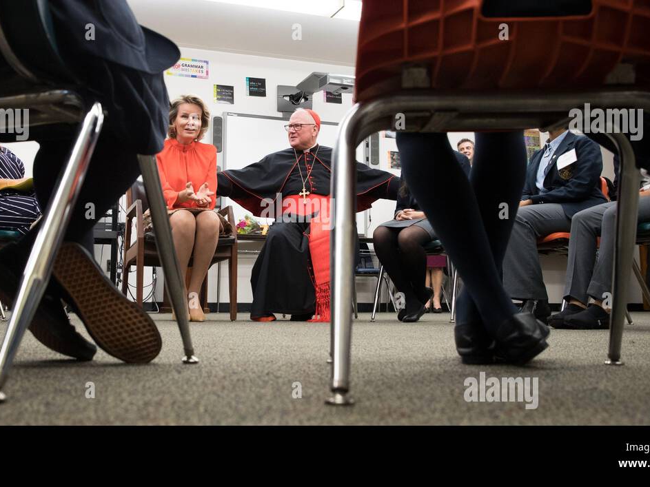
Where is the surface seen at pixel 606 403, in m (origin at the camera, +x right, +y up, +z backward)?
(0.27, -0.15, -0.58)

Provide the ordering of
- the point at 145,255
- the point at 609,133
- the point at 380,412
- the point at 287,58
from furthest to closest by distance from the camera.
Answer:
1. the point at 287,58
2. the point at 145,255
3. the point at 609,133
4. the point at 380,412

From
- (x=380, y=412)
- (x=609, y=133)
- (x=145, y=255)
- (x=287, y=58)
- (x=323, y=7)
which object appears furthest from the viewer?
(x=287, y=58)

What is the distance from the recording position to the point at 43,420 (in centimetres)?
46

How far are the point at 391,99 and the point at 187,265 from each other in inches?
98.2

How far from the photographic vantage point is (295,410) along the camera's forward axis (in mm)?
510

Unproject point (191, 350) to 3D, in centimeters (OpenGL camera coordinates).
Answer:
(-21, -17, -93)

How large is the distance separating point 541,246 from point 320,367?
2.05 m

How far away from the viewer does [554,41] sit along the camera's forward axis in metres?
0.59

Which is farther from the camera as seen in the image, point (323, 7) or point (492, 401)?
point (323, 7)

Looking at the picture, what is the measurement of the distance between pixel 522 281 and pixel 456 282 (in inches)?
31.8

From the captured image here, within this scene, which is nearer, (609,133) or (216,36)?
(609,133)

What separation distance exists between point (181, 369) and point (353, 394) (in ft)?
1.05

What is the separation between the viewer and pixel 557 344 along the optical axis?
1448mm

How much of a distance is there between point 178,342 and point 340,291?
0.98 metres

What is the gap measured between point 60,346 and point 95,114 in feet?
1.28

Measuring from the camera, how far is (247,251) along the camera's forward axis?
17.6 feet

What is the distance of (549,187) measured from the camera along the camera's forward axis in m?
2.81

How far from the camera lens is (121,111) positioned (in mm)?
730

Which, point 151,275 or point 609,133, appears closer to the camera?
point 609,133

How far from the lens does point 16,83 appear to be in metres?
0.67

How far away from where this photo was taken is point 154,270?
4.96 meters

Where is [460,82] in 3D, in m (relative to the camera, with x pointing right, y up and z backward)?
(0.15, 0.18, -0.65)
